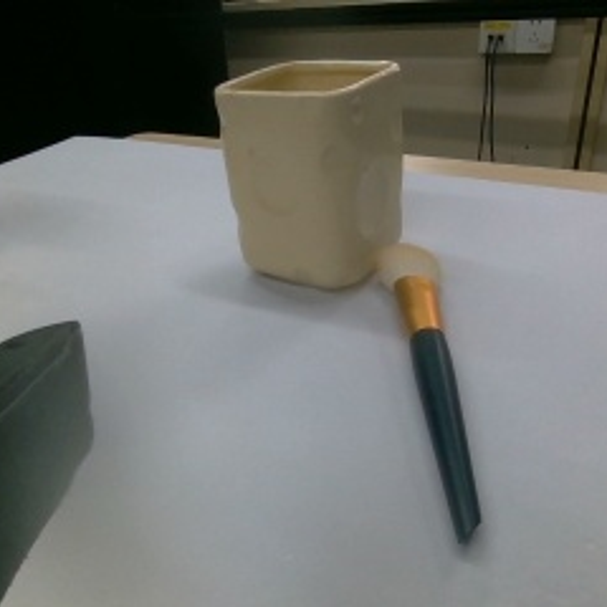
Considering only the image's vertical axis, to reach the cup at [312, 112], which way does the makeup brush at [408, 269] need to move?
up

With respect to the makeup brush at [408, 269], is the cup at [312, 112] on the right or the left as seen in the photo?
left

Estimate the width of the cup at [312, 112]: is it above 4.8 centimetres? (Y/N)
Y

